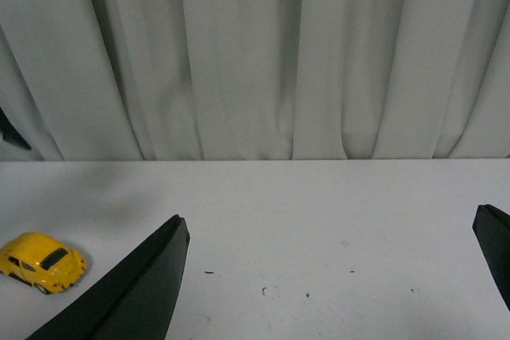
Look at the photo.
[request] How much space is there between your fingertips and the toy at (34, 259)? Answer in a sentence.
[reply] Distance is 38 cm.
